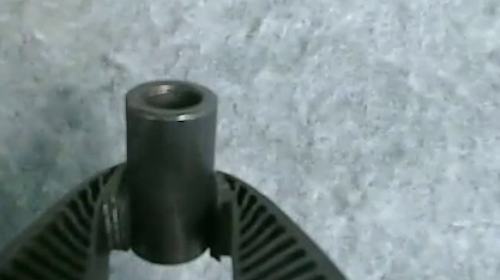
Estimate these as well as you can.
**Question:** Verify: width of the black cylindrical sleeve seen at (x=169, y=151) > 3.4 cm? True or false?
**Answer:** false

**Question:** please estimate depth for the black cylindrical sleeve seen at (x=169, y=151)
**Answer:** about 10.7 cm

**Question:** Estimate the physical length of the black cylindrical sleeve seen at (x=169, y=151) from the picture.
**Answer:** about 4.0 cm

